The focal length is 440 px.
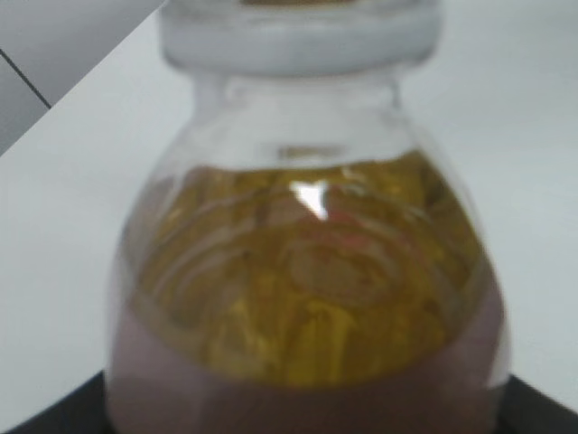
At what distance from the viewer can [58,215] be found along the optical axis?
1.128 feet

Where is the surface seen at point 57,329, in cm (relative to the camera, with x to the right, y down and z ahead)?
(-14.3, 7.9, 27.7)

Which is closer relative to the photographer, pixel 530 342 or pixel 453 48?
pixel 530 342

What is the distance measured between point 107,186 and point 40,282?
0.084 m

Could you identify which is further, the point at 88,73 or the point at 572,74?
the point at 88,73

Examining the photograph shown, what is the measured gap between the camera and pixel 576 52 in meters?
0.296

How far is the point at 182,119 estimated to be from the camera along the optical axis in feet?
1.229

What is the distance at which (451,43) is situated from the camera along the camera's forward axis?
33.6 cm

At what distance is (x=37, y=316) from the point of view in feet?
0.944

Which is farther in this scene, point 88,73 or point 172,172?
point 88,73

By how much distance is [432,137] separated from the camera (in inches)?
11.41

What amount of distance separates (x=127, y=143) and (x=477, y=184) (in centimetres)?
27.4

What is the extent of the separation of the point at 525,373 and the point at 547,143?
0.136m

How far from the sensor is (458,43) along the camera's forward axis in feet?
1.095

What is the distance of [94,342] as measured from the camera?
26.4 centimetres

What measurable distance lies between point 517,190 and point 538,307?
2.71 inches

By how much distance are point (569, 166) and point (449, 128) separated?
2.78 inches

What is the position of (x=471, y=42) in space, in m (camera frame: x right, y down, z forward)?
(0.135, -0.117, 0.330)

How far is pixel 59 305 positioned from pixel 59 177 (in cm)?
12.8

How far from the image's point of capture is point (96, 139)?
391 millimetres

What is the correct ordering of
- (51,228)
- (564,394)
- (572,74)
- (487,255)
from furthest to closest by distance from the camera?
(51,228), (572,74), (487,255), (564,394)

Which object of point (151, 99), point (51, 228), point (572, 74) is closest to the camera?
point (572, 74)

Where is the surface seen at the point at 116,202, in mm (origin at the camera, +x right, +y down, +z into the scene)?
(-129, 0, 334)
